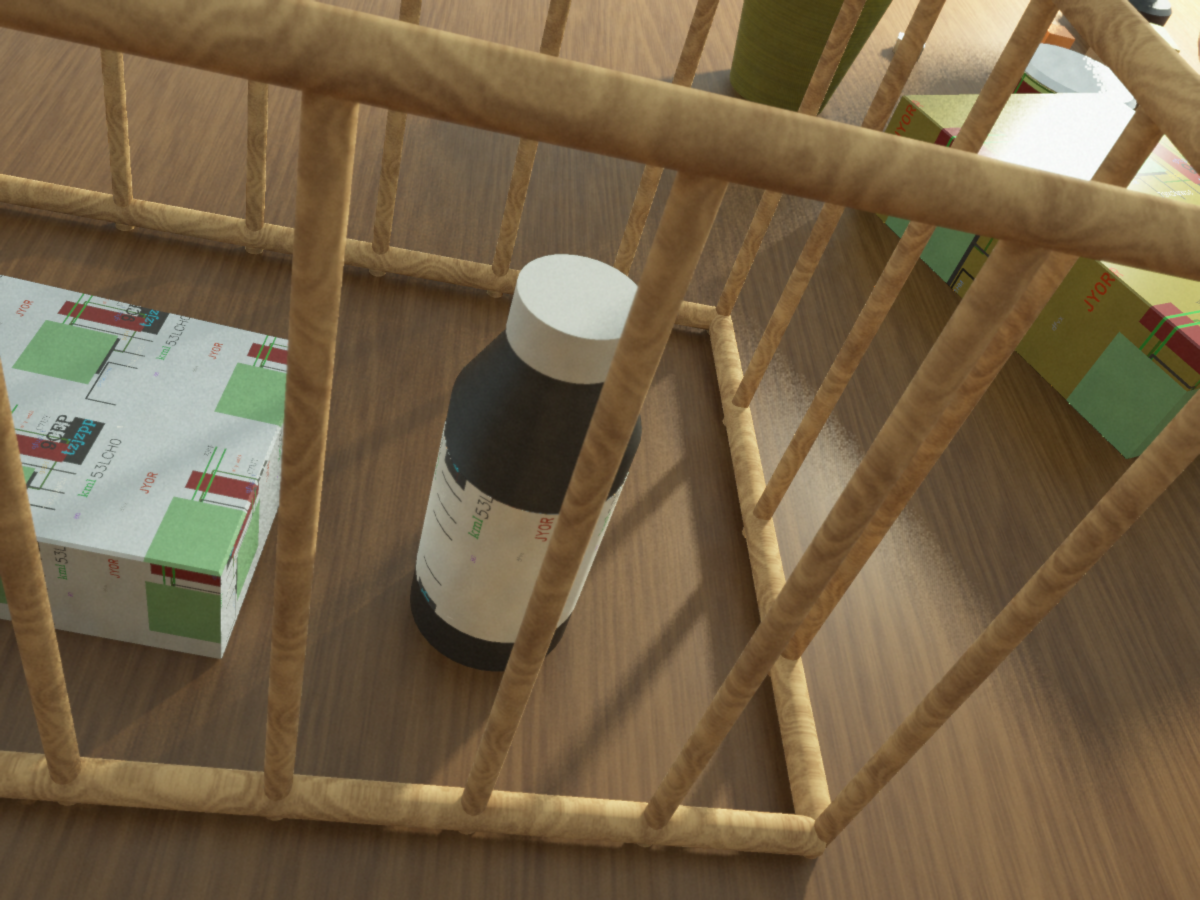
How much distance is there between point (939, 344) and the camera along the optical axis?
15.4cm

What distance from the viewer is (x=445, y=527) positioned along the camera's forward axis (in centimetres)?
26.4

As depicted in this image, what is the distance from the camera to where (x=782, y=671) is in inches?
12.11

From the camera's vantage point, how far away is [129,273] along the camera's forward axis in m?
0.37

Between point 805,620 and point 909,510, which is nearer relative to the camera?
point 805,620

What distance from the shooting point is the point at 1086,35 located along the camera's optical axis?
0.679 ft

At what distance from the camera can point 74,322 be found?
0.968 feet

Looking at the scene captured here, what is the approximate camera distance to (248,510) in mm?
267

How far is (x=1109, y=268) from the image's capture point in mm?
440

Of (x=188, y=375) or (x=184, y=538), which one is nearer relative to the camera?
(x=184, y=538)

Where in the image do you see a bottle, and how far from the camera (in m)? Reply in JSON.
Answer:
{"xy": [517, 459], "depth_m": 0.237}

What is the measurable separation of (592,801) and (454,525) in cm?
7.9

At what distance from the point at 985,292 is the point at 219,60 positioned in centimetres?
10.4

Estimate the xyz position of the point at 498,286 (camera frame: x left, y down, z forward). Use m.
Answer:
(0.040, -0.065, 0.409)

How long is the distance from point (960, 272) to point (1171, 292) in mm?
96

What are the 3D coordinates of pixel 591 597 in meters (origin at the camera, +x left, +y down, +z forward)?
(0.003, 0.046, 0.322)

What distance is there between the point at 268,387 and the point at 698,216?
196mm

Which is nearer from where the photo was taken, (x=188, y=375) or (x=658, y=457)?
(x=188, y=375)
